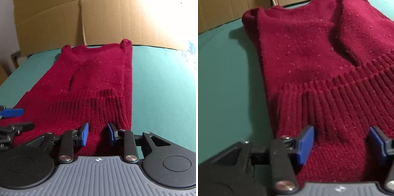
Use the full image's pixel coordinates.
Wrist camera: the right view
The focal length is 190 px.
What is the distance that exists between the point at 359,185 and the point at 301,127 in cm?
9.7

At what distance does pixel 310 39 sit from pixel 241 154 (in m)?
0.217

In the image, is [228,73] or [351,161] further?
[228,73]

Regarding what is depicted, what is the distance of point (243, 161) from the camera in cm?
8.4

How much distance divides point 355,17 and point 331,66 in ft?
0.345

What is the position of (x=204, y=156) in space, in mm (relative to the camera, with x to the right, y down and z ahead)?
(-108, 66, 193)

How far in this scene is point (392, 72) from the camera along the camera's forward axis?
16.5 cm

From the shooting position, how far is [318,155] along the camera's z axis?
0.138 m

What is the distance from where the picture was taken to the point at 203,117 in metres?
0.235

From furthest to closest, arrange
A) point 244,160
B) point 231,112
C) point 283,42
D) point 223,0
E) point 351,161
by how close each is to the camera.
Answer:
1. point 223,0
2. point 283,42
3. point 231,112
4. point 351,161
5. point 244,160

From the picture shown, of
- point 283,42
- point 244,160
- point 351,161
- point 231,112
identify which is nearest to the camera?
point 244,160

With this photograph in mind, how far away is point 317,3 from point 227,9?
0.239 m

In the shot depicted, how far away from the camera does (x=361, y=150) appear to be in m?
0.132

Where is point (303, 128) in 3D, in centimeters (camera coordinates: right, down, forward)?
(0.5, 2.3, 14.3)

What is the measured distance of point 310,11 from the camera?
0.391 meters

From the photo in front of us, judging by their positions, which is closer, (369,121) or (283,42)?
(369,121)

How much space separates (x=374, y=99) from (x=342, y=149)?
53mm

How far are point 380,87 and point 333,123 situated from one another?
57 mm

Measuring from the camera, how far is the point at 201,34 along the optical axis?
0.448m

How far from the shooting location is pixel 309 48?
0.830 ft

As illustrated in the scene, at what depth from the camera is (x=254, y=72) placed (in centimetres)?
27.8

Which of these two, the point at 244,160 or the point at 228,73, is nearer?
the point at 244,160

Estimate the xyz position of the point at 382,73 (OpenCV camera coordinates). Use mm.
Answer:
(82, -23, 167)
